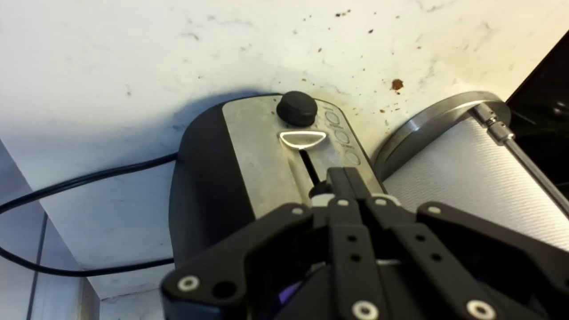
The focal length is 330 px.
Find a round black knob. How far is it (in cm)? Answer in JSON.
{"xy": [297, 108], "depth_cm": 22.1}
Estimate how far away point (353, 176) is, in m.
0.16
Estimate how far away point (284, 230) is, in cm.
11.0
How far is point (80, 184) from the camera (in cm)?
27.5
